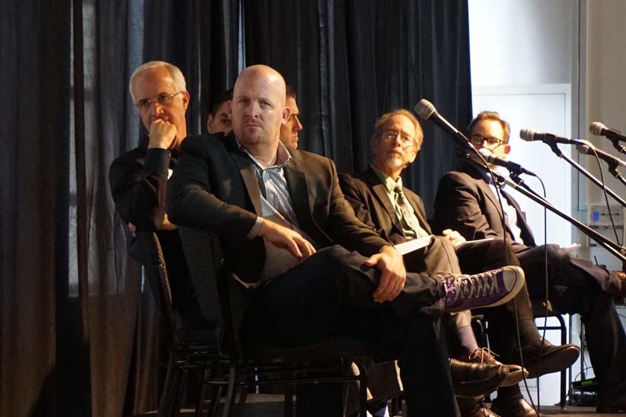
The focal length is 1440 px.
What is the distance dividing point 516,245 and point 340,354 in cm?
310

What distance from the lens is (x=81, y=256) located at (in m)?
5.87

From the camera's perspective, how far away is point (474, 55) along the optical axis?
9.48 meters

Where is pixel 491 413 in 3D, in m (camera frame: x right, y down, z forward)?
(0.66, 0.76, 5.35)

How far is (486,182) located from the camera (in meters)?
7.24

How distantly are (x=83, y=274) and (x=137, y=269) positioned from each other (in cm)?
66

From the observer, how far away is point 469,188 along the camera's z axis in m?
6.85

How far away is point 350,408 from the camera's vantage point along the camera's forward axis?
4.99 m

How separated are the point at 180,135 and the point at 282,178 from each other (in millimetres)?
1293

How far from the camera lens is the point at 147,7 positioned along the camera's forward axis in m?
6.84

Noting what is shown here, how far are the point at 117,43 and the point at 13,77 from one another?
1.05 m

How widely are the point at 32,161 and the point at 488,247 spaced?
186 cm

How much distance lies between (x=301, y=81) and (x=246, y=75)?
4365 mm

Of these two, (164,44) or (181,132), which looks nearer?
(181,132)

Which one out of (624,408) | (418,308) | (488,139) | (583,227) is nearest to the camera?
(418,308)

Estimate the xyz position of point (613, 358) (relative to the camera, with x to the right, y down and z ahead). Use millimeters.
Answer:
(1271, 633, 6094)

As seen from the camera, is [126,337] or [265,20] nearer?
[126,337]

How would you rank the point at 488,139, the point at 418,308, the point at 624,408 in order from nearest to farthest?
the point at 418,308 < the point at 624,408 < the point at 488,139

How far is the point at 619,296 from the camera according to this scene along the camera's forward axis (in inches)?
263

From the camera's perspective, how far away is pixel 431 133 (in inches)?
352

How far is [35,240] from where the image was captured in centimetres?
554

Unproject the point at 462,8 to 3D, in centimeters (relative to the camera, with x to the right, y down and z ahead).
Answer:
(94, -125, 904)

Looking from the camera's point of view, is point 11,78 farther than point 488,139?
No
